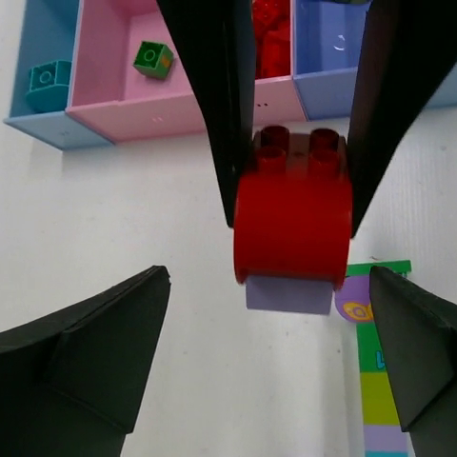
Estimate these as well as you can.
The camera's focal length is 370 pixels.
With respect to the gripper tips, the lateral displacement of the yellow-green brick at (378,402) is 8.1 cm to the right.
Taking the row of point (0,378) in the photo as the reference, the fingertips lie above it.
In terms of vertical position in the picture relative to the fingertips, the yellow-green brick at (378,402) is further down.
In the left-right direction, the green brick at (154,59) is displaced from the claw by 13.2 cm to the left.
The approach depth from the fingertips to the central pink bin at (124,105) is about 22.8 cm.
